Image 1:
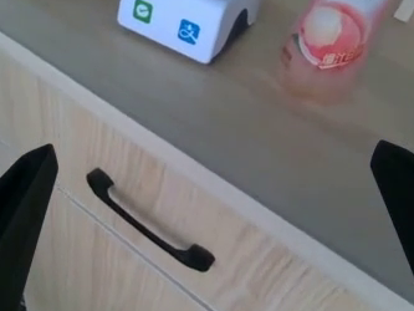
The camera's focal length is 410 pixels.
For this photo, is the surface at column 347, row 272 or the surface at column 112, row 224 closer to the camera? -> The surface at column 347, row 272
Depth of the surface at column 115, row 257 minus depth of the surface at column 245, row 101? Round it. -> Roughly 2 in
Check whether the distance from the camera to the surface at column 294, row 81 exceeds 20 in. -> Nope
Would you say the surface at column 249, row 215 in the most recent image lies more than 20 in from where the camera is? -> Nope
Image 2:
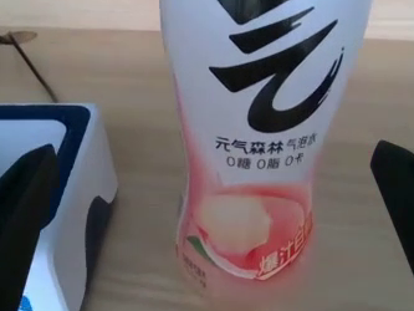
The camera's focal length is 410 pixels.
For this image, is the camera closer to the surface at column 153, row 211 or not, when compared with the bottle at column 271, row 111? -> Nope
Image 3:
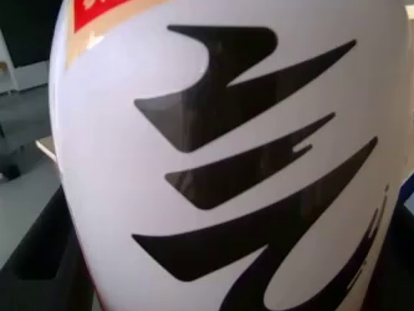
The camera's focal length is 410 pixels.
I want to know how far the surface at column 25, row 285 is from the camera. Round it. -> Roughly 3 in
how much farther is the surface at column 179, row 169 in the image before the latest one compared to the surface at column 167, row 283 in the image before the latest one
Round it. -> Roughly 3 in
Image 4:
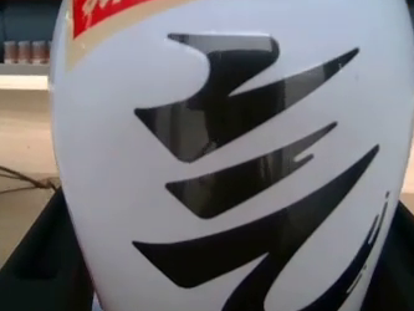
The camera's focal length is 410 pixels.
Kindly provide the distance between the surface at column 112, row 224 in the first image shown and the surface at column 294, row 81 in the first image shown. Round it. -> Roughly 8 in
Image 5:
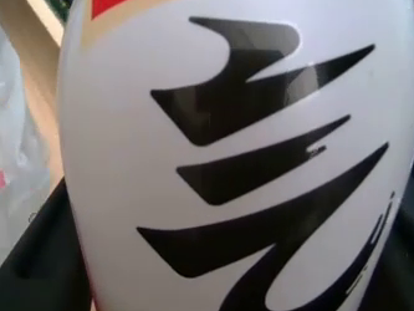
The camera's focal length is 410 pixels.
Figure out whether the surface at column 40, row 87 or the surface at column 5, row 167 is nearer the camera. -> The surface at column 5, row 167
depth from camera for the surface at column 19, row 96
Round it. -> Roughly 12 in
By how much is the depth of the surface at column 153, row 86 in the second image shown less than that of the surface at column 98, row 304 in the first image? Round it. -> 5 in
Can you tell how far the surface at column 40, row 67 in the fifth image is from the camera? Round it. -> Roughly 24 in
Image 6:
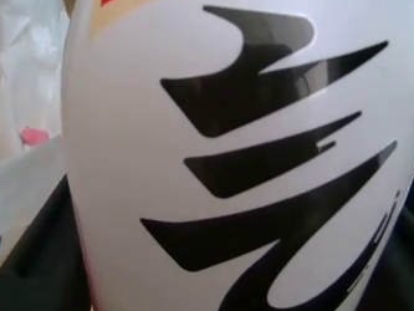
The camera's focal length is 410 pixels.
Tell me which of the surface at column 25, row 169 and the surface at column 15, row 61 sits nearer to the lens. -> The surface at column 25, row 169
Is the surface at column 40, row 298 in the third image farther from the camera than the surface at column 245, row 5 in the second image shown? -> Nope
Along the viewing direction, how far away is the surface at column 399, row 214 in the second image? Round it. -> Roughly 4 in
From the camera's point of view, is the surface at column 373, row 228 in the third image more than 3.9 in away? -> Nope
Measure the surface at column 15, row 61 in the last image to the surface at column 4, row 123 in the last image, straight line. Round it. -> Roughly 2 in
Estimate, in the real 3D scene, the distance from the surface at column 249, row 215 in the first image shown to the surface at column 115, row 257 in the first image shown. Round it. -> Roughly 7 in
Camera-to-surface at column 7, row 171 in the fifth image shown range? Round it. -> Roughly 11 in
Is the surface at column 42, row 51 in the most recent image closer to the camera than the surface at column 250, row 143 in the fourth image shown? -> Nope
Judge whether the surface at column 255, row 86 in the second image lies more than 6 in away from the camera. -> Nope
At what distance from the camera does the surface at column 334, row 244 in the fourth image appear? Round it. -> Roughly 3 in
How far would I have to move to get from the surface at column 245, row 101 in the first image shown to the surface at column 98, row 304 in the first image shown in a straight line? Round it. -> Roughly 14 in
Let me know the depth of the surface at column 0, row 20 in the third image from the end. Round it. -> Roughly 76 in
